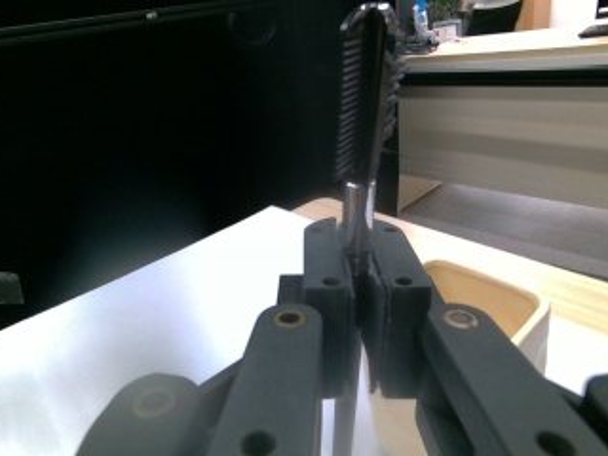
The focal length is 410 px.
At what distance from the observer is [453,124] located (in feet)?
5.03

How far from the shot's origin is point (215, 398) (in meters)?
0.06

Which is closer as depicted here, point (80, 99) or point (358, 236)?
point (358, 236)

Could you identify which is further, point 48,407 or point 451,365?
point 48,407

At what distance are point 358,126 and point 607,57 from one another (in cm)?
104.3

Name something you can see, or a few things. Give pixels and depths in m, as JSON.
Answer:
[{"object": "thin black brush", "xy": [363, 105], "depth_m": 0.077}]

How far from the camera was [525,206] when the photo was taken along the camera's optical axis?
1767 mm

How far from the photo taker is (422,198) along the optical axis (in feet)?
6.61

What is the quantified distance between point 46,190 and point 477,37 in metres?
1.75

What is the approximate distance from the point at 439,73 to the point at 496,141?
0.47 m

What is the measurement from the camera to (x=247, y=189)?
1.45 metres

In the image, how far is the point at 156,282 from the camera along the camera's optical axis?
1.694 feet

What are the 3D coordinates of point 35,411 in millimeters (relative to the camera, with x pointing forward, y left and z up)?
(358, 231, -158)

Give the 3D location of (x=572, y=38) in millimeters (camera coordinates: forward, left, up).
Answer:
(1205, -805, 566)

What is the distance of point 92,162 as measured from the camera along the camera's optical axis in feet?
3.65

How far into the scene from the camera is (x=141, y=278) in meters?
0.53

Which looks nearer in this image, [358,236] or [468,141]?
[358,236]

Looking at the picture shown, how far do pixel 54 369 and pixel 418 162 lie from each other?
61.85 inches
